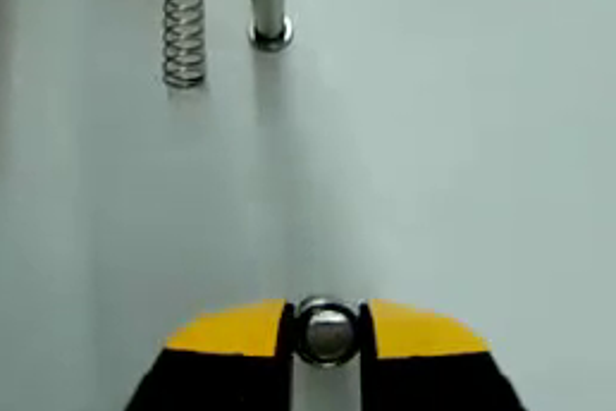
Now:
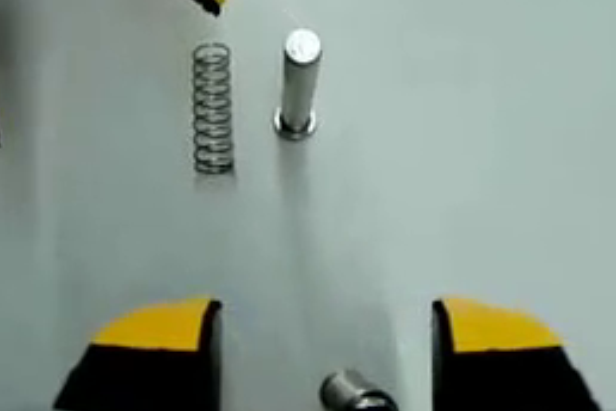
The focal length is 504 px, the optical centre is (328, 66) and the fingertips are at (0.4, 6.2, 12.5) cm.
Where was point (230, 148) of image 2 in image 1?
[201, 59]
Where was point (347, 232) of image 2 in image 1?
[326, 146]
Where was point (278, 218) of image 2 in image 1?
[252, 133]
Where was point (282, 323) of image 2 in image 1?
[258, 246]
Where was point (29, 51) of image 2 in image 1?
out of view
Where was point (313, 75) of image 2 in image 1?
out of view
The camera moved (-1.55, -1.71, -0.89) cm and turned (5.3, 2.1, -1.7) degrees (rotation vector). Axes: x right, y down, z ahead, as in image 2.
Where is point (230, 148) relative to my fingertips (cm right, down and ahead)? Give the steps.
Match in image 1: (201, 59)
Lens distortion: small
With the camera's turn undone = (201, 59) rotated by (-5.3, -2.1, 1.7) degrees = (180, 102)
Parallax in x = 180 - 230 = -50 px
Pixels from centre = 180 - 328 = -148 px
Depth = (focal length * move right - pixels from centre * move ahead) / parallax = (504 * (-1.55) - (-148) * (-0.89)) / (-50) = (-781.2 - 131.72) / (-50) = -912.92 / (-50) = 18.3 cm
Right of the camera = (x - centre x) * depth / focal length = (230 - 328) * 18.3 / 504 = -3.6 cm
Down from the camera = (y - centre y) * depth / focal length = (148 - 66) * 18.3 / 504 = 3.0 cm
From the fingertips = (right, down, depth) - fingertips = (-3.6, 3.0, 18.3) - (0.4, 6.2, 12.5) = (-4.0, -3.2, 5.8) cm
Between the fingers? no
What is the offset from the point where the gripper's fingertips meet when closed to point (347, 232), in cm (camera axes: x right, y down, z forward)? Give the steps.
Match in image 1: (326, 146)
Lens distortion: small
With the camera's turn undone = (326, 146) rotated by (-5.3, -2.1, 1.7) degrees = (304, 194)
Parallax in x = 304 - 347 = -43 px
Pixels from centre = 304 - 328 = -24 px
Depth = (focal length * move right - pixels from centre * move ahead) / parallax = (504 * (-1.55) - (-24) * (-0.89)) / (-43) = (-781.2 - 21.36) / (-43) = -802.56 / (-43) = 18.7 cm
Right of the camera: about 0.7 cm
Down from the camera: about 6.4 cm
From the fingertips = (right, down, depth) - fingertips = (0.7, 6.4, 18.7) - (0.4, 6.2, 12.5) = (0.3, 0.2, 6.2) cm
Between the fingers? no
